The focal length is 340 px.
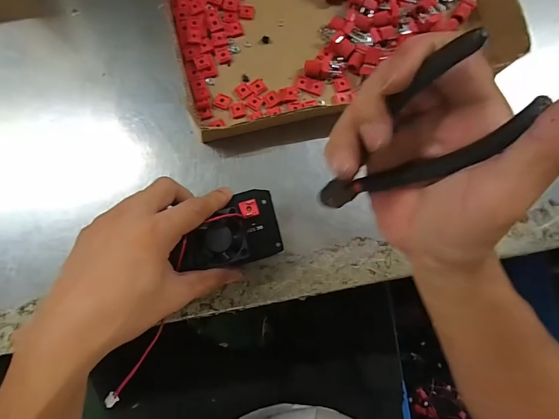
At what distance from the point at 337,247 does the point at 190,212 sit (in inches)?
5.45

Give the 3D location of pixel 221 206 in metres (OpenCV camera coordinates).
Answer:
(-0.046, -0.003, 0.255)

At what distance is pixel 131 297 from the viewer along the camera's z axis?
191mm

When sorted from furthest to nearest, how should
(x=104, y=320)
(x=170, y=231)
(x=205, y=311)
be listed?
(x=205, y=311) → (x=170, y=231) → (x=104, y=320)

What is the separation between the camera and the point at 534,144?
5.17 inches

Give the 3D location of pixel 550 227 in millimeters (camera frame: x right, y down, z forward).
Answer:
(245, 17, 332)

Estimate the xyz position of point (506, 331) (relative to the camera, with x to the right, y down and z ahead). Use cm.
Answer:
(14.2, 7.7, 22.7)

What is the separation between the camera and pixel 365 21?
327mm

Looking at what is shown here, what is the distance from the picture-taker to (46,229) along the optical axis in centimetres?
27.2

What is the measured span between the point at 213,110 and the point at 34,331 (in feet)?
0.72

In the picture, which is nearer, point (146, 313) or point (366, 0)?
point (146, 313)

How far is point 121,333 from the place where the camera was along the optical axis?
194 millimetres

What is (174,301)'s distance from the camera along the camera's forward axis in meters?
0.21

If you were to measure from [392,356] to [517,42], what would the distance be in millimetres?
442

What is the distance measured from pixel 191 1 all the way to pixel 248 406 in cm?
51.7

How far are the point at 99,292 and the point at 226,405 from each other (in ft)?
1.24

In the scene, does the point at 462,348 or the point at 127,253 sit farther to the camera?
the point at 462,348

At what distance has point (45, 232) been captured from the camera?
0.890 feet

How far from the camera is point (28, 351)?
0.587ft

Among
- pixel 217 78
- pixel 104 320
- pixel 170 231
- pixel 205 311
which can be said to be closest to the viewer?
pixel 104 320

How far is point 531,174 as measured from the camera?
138 millimetres

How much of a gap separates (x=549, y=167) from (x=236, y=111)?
232mm
